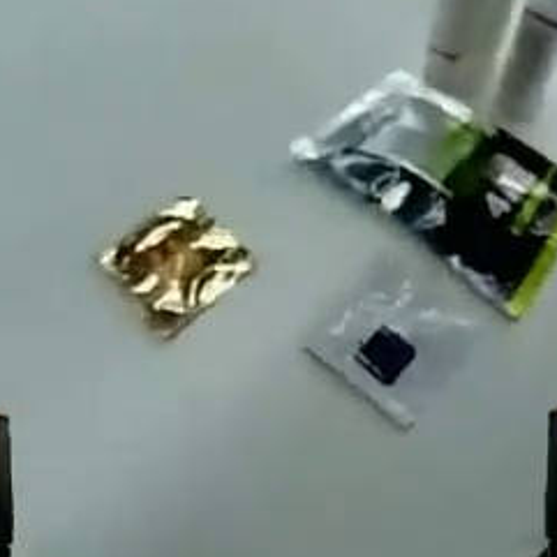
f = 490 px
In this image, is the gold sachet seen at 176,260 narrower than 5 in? yes
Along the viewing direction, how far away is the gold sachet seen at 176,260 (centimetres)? about 24.6 cm
